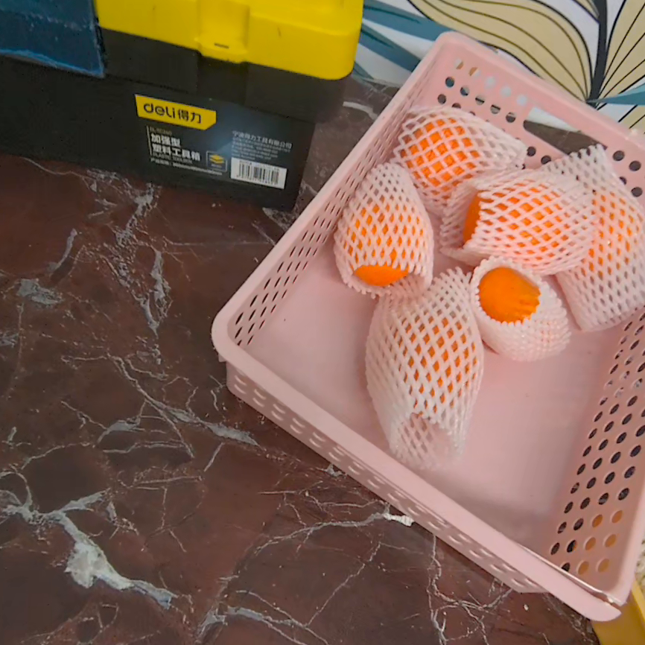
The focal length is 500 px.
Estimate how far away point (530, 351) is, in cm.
35.7
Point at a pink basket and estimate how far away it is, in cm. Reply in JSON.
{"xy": [536, 505], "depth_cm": 35.3}
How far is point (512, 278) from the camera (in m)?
0.347
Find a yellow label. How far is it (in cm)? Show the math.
Location: (164, 111)
Edge pixels: (137, 105), (215, 121)
Apparent span = sqrt((215 - 137)**2 + (121 - 105)**2) = 80 px
Actual span ~ 5.3 cm
Depth = focal length * actual span / apparent span = 500 * 5.3 / 80 = 33.1 cm
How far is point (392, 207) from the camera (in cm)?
36.0
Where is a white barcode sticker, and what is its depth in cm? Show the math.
Location: (248, 170)
Edge pixels: (231, 167), (285, 178)
Apparent span = sqrt((285 - 231)**2 + (178 - 167)**2) = 55 px
Actual span ~ 4.1 cm
Depth = focal length * actual span / apparent span = 500 * 4.1 / 55 = 37.3 cm
